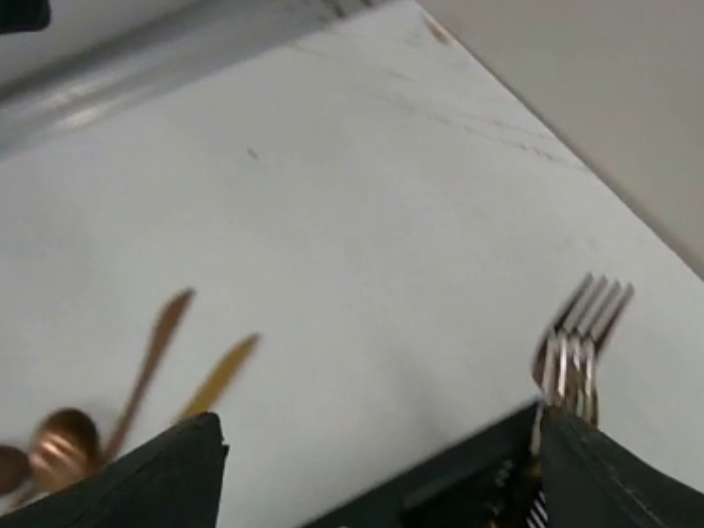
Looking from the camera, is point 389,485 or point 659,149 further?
point 659,149

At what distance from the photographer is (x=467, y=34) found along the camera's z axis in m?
0.648

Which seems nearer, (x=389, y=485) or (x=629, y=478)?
(x=629, y=478)

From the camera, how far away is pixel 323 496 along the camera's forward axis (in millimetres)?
433

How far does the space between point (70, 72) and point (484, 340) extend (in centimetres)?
49.2

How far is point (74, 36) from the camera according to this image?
28.55 inches

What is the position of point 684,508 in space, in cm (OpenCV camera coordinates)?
(4.1, 3.0, 8.7)

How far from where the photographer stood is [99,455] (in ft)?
1.442

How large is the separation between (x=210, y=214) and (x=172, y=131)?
0.293 ft

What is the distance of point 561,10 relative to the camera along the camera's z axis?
0.532 metres

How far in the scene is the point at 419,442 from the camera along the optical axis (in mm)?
452

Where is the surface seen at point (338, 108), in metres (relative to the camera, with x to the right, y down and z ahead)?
(-0.010, -0.124, 0.615)

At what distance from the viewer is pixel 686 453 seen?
1.460ft

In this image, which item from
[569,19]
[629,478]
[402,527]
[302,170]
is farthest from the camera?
[302,170]

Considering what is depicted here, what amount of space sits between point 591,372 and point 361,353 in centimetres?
20.4

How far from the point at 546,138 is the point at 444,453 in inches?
13.95

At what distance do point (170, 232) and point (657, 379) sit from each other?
351 millimetres

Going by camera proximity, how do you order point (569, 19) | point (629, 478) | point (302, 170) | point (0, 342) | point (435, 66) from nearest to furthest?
point (629, 478) < point (0, 342) < point (569, 19) < point (302, 170) < point (435, 66)

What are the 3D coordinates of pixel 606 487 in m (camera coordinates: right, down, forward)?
(0.034, 0.030, 0.096)

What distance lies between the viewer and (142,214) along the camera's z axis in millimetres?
554

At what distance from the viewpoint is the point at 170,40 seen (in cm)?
68.6

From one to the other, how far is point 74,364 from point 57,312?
43 millimetres

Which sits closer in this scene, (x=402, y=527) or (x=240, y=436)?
(x=402, y=527)
